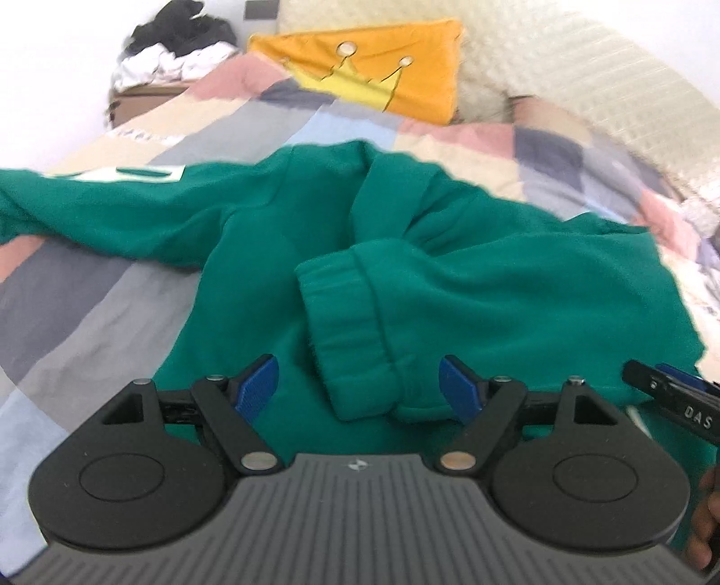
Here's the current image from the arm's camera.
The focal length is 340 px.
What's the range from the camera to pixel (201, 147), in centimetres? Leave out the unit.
45.0
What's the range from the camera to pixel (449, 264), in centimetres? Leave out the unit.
24.5
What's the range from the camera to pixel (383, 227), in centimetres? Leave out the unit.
25.6
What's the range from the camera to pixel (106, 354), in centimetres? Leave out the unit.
18.9
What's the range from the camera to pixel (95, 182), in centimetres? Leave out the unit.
25.9
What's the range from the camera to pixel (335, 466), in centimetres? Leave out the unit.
5.9
